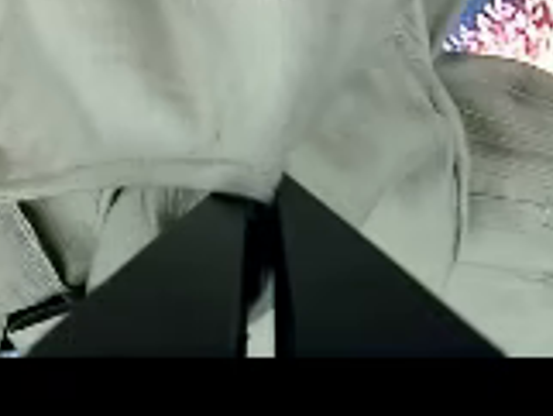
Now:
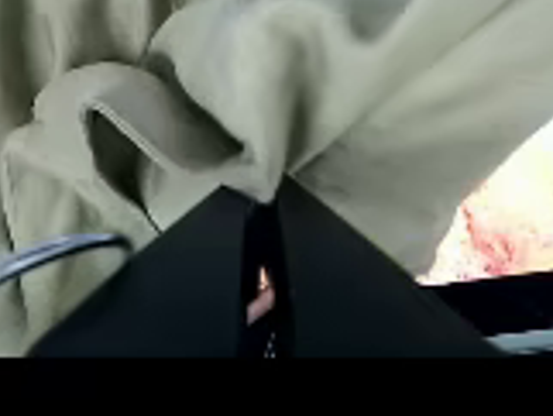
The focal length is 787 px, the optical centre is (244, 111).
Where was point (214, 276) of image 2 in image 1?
on the gripper
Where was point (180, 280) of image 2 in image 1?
on the gripper
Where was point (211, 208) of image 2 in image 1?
on the gripper
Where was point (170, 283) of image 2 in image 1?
on the gripper
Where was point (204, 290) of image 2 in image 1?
on the gripper
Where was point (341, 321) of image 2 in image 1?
on the gripper
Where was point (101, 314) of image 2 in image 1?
on the gripper
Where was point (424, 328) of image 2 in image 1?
on the gripper
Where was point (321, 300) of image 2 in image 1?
on the gripper
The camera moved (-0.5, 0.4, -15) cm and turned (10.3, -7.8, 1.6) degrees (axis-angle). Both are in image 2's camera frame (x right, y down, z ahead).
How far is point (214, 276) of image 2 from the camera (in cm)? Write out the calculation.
Same point in image 1: it moves with the camera, so can't triangulate
Depth by eye ~ 11.4 cm
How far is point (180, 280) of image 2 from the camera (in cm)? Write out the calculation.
Same point in image 1: it moves with the camera, so can't triangulate
Depth by eye ~ 11.1 cm
